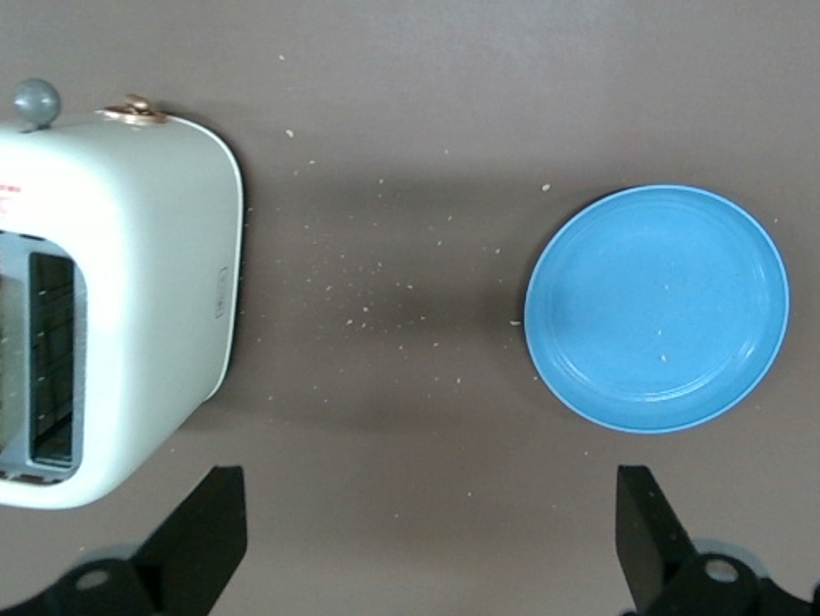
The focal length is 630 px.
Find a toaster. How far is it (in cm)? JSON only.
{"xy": [103, 299], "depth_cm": 33.3}
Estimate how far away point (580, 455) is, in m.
0.530
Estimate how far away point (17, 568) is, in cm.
57.5
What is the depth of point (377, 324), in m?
0.505
